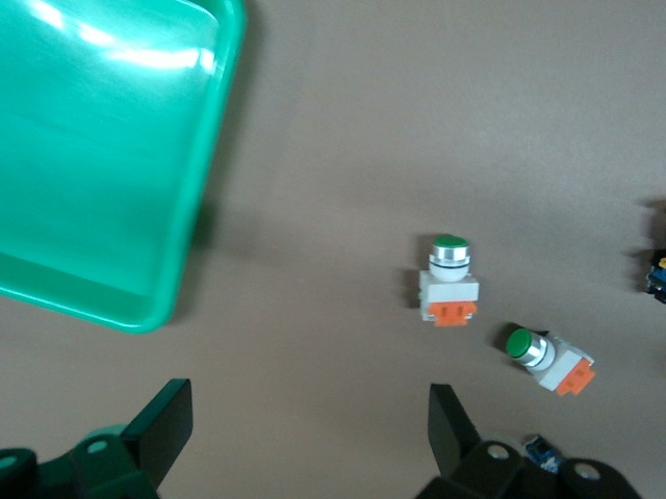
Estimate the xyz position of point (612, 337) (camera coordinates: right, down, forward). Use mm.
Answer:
(235, 71, 341)

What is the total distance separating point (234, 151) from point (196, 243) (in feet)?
0.251

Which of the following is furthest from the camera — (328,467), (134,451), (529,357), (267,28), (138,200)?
(328,467)

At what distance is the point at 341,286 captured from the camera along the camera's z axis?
32.0cm

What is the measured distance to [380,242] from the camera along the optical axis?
1.014ft

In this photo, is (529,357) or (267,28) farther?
(529,357)

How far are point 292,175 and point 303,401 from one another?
0.650 ft

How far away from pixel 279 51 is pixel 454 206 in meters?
0.163

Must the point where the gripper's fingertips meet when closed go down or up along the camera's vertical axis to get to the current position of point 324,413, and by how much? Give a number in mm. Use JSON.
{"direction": "down", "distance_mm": 80}

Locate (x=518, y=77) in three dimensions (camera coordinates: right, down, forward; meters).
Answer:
(0.124, -0.120, 0.272)

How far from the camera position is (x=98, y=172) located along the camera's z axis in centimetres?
28.7

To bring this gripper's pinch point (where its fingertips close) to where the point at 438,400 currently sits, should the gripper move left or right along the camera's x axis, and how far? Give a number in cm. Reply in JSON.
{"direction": "right", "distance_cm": 4.5}

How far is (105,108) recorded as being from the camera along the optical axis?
10.77 inches

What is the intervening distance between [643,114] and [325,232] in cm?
24.0

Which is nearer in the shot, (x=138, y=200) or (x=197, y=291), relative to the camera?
(x=138, y=200)

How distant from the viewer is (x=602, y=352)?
346mm

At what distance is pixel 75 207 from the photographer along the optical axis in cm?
29.6

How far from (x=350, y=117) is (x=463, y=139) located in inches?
3.23

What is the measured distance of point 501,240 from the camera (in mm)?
311

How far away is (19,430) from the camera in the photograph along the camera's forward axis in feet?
1.181

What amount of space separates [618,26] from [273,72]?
22.9 cm

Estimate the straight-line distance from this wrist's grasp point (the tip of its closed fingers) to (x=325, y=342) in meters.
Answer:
0.173

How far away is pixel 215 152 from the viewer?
0.933ft

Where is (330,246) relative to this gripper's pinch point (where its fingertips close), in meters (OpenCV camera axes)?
(0.006, -0.068, 0.145)

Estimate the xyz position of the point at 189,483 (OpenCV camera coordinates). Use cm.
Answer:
(-14.0, 22.1, 38.4)

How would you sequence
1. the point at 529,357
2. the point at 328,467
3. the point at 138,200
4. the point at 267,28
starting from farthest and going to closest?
the point at 328,467 > the point at 529,357 > the point at 138,200 > the point at 267,28
